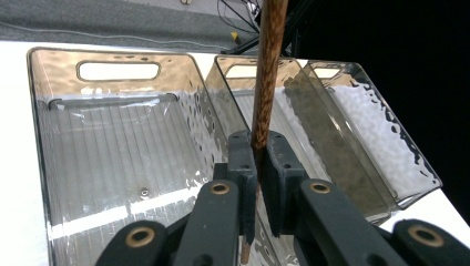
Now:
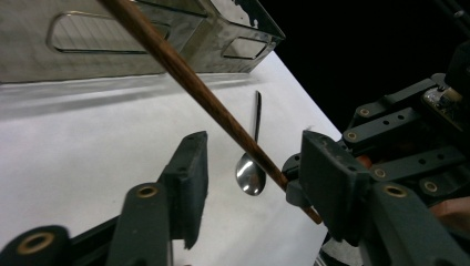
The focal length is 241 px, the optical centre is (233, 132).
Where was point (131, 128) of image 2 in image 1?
out of view
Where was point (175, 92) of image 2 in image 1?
hidden
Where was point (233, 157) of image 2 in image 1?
out of view
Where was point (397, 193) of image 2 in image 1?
on the gripper
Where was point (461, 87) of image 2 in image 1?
out of view
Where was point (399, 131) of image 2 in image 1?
out of view
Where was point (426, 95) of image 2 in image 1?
out of view
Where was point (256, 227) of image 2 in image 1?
out of view
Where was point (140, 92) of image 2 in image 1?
hidden
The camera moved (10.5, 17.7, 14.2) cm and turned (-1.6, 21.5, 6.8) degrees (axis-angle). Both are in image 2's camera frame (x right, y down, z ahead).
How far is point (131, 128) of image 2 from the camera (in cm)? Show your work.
Same point in image 1: out of view, so can't triangulate
Depth ≈ 18.8 cm
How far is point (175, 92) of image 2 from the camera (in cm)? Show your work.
Same point in image 1: hidden, so can't triangulate
Depth ≈ 24.6 cm
